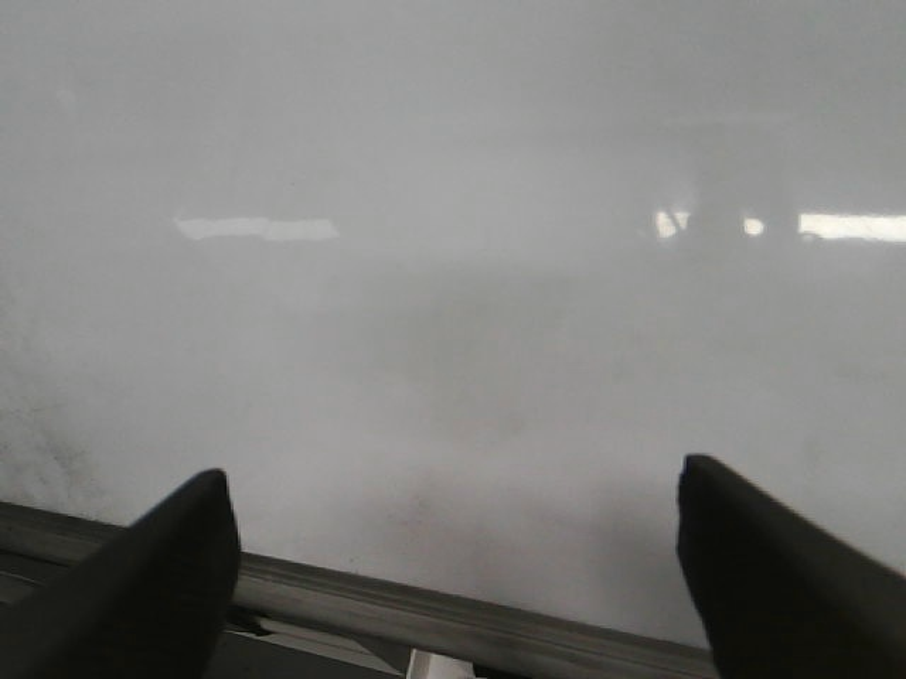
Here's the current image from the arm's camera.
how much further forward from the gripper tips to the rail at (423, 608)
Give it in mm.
78 millimeters
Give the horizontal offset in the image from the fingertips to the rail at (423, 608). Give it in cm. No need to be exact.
1 centimeter left
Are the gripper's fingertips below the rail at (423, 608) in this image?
no
